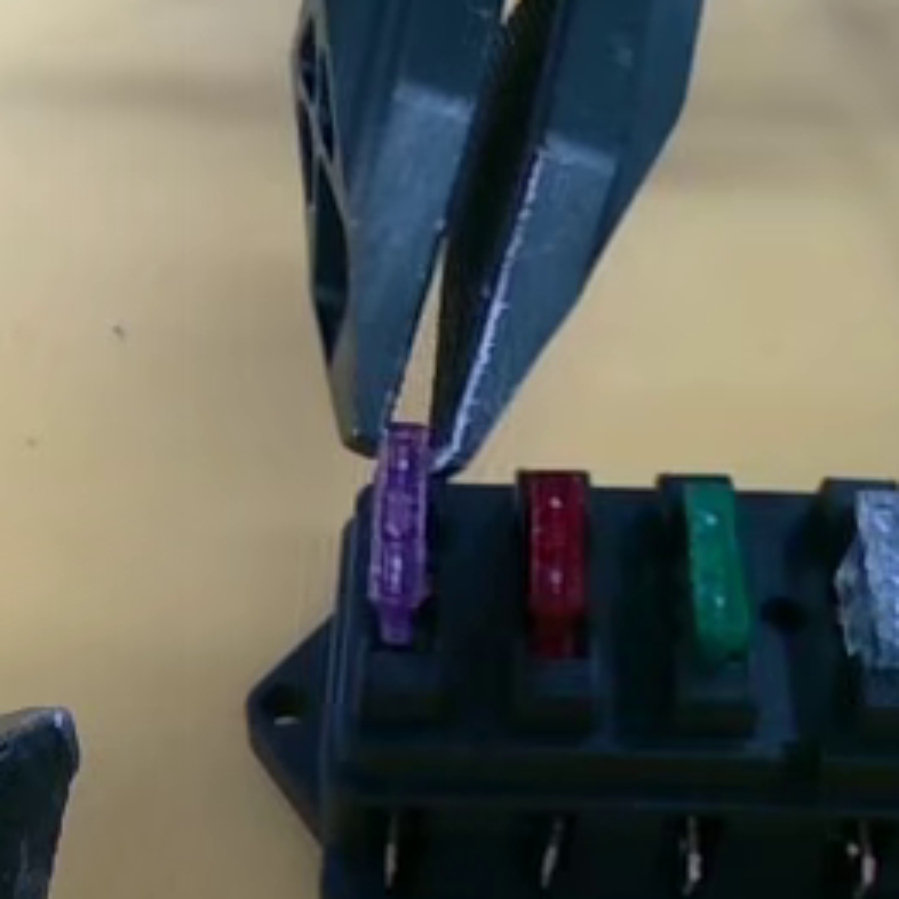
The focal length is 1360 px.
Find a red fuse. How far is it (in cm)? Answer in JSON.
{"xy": [554, 495], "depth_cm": 13.6}
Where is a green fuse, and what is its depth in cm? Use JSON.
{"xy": [705, 495], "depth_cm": 13.8}
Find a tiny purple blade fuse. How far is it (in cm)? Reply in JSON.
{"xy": [399, 468], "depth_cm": 13.2}
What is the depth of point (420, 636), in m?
0.133
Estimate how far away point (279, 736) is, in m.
0.155
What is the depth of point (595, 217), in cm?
12.6
